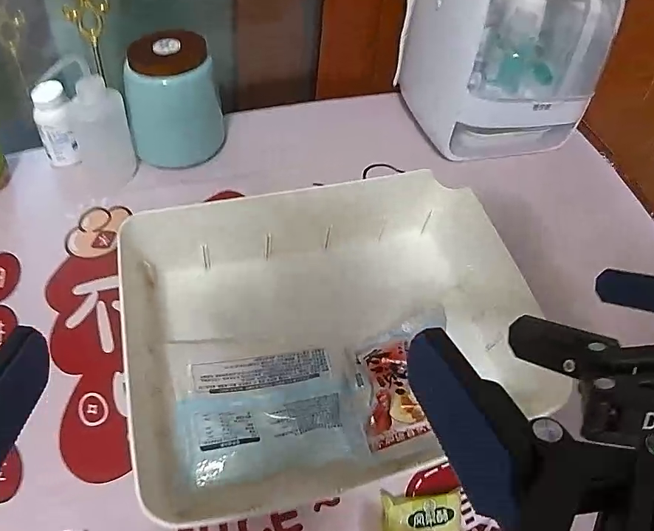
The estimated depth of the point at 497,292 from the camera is 39.0 cm.
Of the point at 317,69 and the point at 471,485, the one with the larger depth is the point at 317,69.
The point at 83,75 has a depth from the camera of 46.6 cm.
